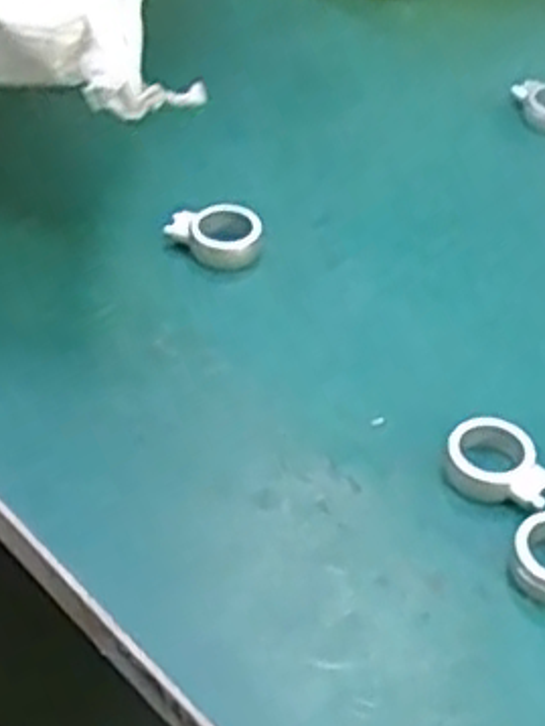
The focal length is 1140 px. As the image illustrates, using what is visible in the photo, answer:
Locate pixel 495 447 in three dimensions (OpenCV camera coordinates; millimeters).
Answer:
(67, 25, 341)

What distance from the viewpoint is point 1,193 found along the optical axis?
1.399ft

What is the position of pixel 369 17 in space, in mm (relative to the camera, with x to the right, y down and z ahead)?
(47, -166, 557)

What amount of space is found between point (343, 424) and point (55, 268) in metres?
0.119

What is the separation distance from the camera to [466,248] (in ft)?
1.390

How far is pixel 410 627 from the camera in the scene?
0.304 metres

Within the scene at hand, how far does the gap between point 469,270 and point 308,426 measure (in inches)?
4.04

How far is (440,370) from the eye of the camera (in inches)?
14.82

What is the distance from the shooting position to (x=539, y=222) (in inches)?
17.26

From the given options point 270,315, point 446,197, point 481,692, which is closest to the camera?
point 481,692

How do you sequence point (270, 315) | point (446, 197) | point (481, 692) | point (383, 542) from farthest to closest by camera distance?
point (446, 197) > point (270, 315) > point (383, 542) > point (481, 692)

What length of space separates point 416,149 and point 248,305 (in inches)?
4.88

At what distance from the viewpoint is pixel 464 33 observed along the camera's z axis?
0.548 metres

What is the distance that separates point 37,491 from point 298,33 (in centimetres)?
28.3

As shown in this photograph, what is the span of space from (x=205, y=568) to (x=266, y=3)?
0.328 meters

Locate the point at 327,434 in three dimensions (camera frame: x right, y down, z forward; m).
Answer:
(0.017, 0.022, 0.350)

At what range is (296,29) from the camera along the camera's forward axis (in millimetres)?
532

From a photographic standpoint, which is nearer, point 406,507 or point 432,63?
point 406,507

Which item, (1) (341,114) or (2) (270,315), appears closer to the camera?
(2) (270,315)

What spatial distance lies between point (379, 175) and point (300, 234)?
2.06 inches

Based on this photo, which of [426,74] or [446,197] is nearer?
[446,197]

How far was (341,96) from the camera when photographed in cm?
49.3

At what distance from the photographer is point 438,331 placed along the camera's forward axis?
390 millimetres
